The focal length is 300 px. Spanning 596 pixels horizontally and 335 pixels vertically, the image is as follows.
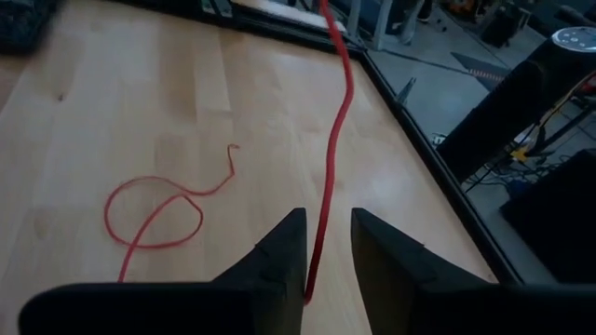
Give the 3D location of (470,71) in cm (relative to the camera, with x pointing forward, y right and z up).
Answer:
(386.2, 219.1, 126.3)

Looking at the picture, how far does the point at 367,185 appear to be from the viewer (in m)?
0.40

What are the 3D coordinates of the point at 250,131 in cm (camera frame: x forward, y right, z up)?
(38.5, -6.3, 4.8)

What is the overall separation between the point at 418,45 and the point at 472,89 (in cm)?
91.2

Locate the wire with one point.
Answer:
(320, 223)

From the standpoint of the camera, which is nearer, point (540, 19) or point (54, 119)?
point (54, 119)

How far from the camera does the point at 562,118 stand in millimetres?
2519

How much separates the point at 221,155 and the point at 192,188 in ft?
0.19

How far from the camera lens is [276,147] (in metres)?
0.38

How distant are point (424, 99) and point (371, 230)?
301.2 cm

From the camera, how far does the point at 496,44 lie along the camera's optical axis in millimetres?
5006

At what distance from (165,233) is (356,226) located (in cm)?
21.5

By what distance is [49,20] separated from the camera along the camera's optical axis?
367 millimetres

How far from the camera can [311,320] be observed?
0.845 ft

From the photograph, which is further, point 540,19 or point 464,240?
point 540,19

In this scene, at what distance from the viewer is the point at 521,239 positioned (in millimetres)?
1849

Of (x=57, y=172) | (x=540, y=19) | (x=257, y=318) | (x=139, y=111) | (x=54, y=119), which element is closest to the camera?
(x=257, y=318)

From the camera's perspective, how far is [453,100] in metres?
3.04
